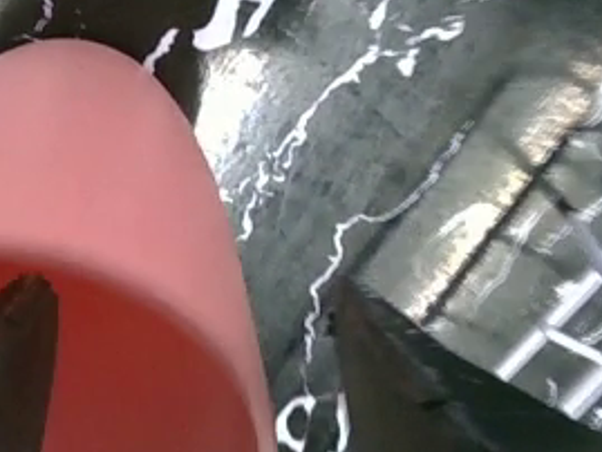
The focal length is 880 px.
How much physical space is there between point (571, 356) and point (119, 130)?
0.554 ft

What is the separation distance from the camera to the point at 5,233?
0.322ft

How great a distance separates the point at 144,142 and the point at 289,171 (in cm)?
7.8

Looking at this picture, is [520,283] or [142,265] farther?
[520,283]

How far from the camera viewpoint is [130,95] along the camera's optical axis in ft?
0.533

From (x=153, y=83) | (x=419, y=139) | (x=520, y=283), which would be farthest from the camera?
(x=520, y=283)

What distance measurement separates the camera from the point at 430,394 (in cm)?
9.6

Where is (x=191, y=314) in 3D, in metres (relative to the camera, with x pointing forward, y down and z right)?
(0.106, 0.011, -0.014)

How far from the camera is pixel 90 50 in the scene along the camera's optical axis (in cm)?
18.6

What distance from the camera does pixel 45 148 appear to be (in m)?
0.123

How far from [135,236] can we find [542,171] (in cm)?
14.3

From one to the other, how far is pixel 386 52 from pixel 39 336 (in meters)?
0.111

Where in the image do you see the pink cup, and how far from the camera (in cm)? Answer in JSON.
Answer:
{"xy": [50, 218], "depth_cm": 10.4}

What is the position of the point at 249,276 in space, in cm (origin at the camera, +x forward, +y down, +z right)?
(23.3, 1.3, -1.4)

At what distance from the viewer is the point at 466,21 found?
0.203 m

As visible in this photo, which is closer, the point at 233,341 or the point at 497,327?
the point at 233,341

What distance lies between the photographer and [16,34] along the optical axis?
7.51 inches

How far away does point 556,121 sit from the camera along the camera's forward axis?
0.723 feet
